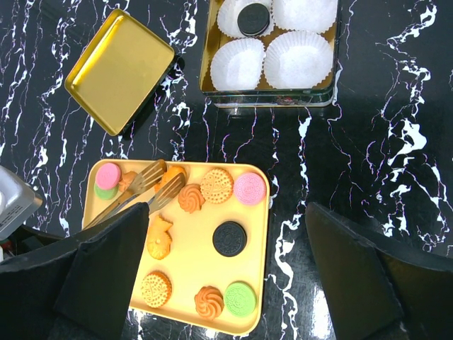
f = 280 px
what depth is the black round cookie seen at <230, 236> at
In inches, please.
14.4 in.

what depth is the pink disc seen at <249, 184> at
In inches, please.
14.6 in.

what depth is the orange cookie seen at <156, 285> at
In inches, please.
15.6 in.

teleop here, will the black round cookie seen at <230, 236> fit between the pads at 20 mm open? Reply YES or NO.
NO.

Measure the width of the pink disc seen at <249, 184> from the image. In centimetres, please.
4.3 cm.

